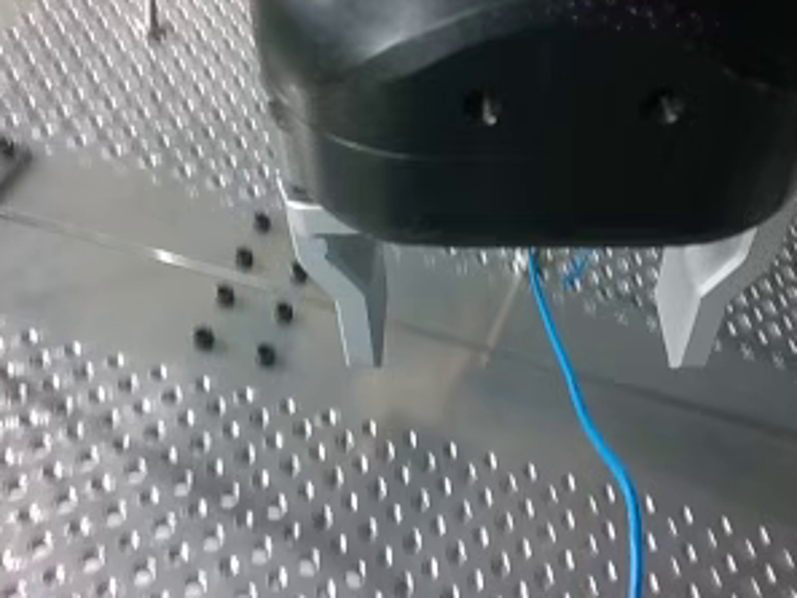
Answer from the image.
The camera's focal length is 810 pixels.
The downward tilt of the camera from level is 46 deg.
